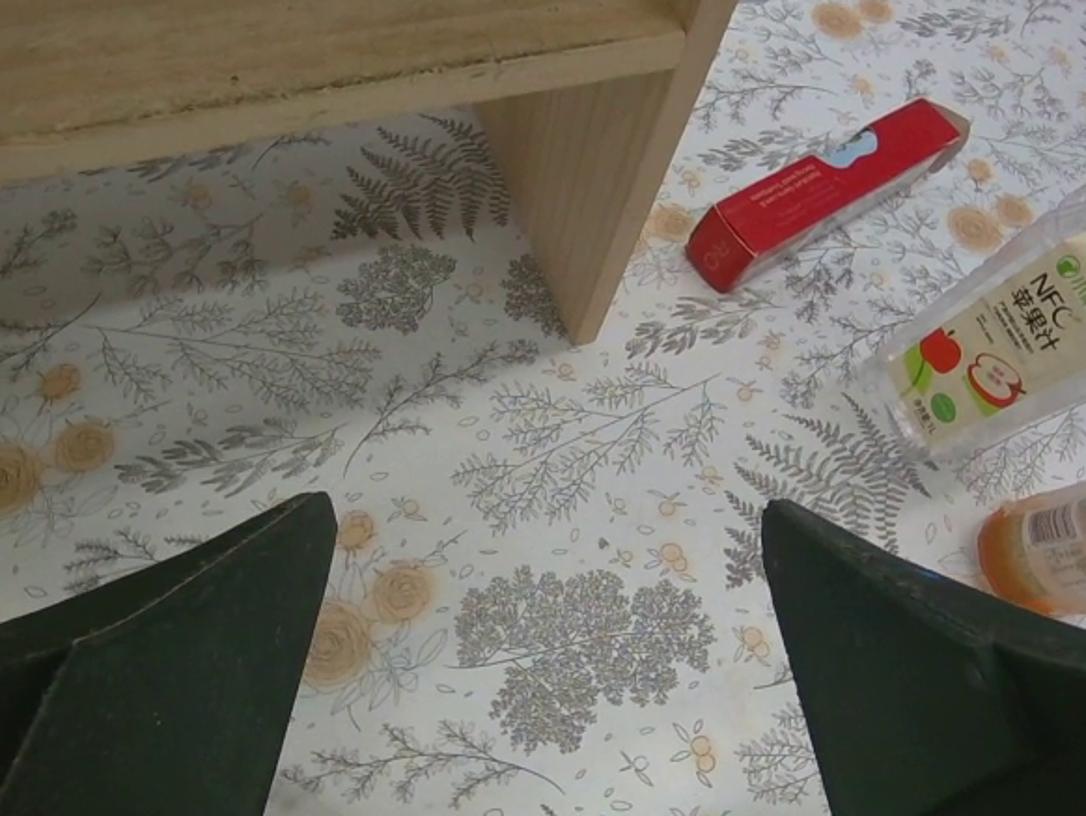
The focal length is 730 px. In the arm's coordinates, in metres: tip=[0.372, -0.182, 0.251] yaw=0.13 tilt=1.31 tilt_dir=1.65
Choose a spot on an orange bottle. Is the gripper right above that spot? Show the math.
Orange bottle: pixel (1079, 549)
Spot straight below the gripper: (469, 655)
Offset right in the image ≈ 0.279 m
Offset up in the image ≈ 0.044 m
Image right, in the arm's axes = (cos(yaw), sin(yaw)) = (cos(0.13), sin(0.13)) = (0.992, 0.130)
Image up, in the arm's axes = (-sin(yaw), cos(yaw)) = (-0.130, 0.992)
Move = offset right * image right + offset up * image up = 0.279 * (0.992, 0.130) + 0.044 * (-0.130, 0.992) = (0.271, 0.080) m
Goal = tip + move = (0.372, -0.182) + (0.271, 0.080) = (0.643, -0.102) m
Length of the move = sqrt(0.271^2 + 0.080^2) = 0.283 m
Lined up (within 0.02 m)? 0.283 >= 0.02, so no
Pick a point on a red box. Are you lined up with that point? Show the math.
Red box: pixel (793, 206)
Spot straight below the gripper: (469, 655)
Offset right in the image ≈ 0.173 m
Offset up in the image ≈ 0.251 m
Image right, in the arm's axes = (cos(yaw), sin(yaw)) = (cos(0.13), sin(0.13)) = (0.992, 0.130)
Image up, in the arm's axes = (-sin(yaw), cos(yaw)) = (-0.130, 0.992)
Move = offset right * image right + offset up * image up = 0.173 * (0.992, 0.130) + 0.251 * (-0.130, 0.992) = (0.139, 0.271) m
Goal = tip + move = (0.372, -0.182) + (0.139, 0.271) = (0.511, 0.089) m
Length of the move = sqrt(0.139^2 + 0.271^2) = 0.305 m
Lined up (within 0.02 m)? 0.305 >= 0.02, so no
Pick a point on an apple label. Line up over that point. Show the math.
Apple label: pixel (1062, 316)
Spot straight below the gripper: (469, 655)
Offset right in the image ≈ 0.237 m
Offset up in the image ≈ 0.127 m
Image right, in the arm's axes = (cos(yaw), sin(yaw)) = (cos(0.13), sin(0.13)) = (0.992, 0.130)
Image up, in the arm's axes = (-sin(yaw), cos(yaw)) = (-0.130, 0.992)
Move = offset right * image right + offset up * image up = 0.237 * (0.992, 0.130) + 0.127 * (-0.130, 0.992) = (0.219, 0.157) m
Goal = tip + move = (0.372, -0.182) + (0.219, 0.157) = (0.591, -0.025) m
Length of the move = sqrt(0.219^2 + 0.157^2) = 0.269 m
Lined up before the move (within 0.02 m)? 0.269 >= 0.02, so no
